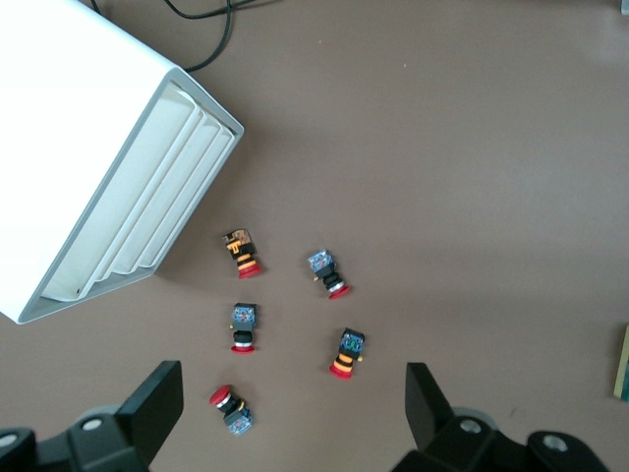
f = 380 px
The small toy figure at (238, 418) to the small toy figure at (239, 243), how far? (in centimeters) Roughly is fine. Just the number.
29
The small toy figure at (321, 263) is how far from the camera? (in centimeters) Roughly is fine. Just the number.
60
